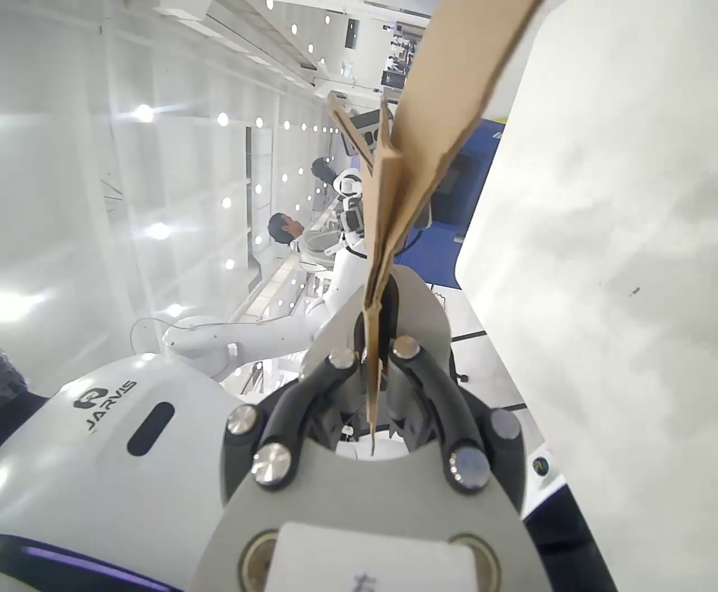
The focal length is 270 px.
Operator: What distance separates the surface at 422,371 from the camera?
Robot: around 0.08 m
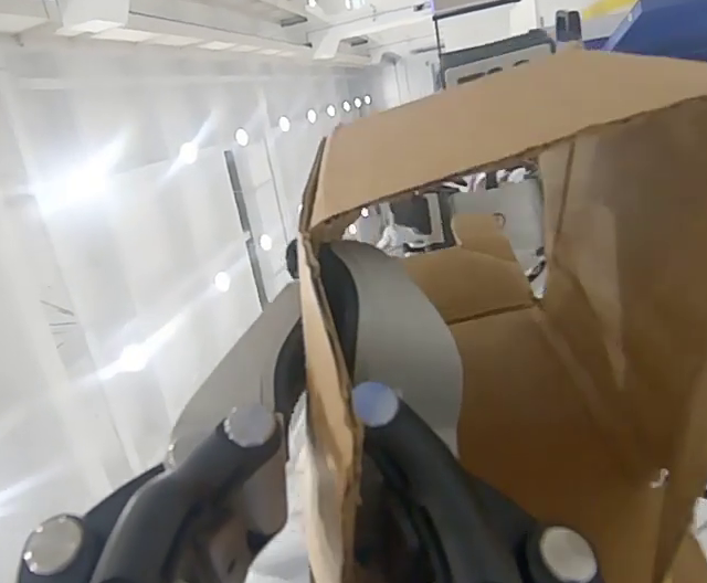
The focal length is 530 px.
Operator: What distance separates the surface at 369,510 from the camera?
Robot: around 0.09 m
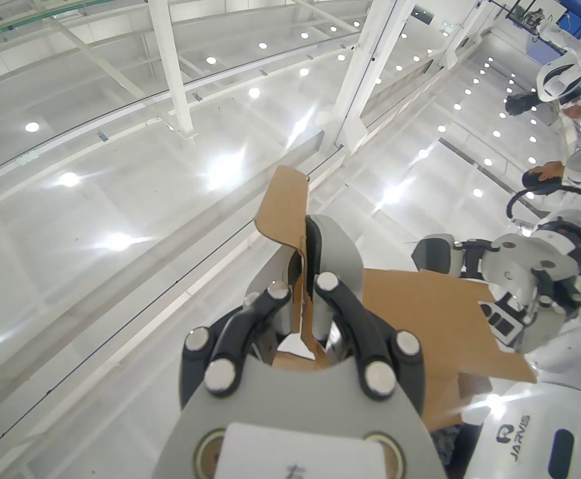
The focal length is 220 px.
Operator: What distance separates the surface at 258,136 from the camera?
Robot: around 4.88 m
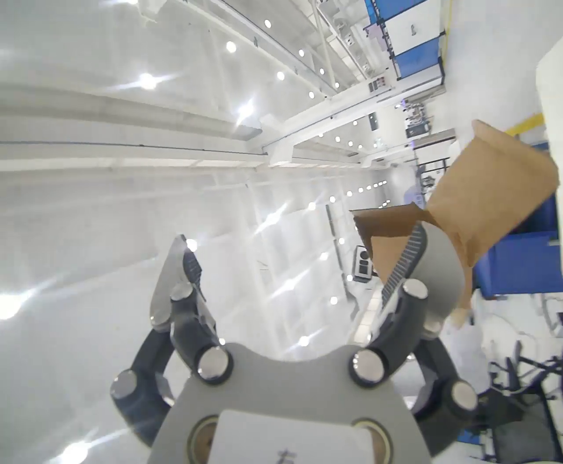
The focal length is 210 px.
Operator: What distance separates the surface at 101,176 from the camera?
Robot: around 3.42 m
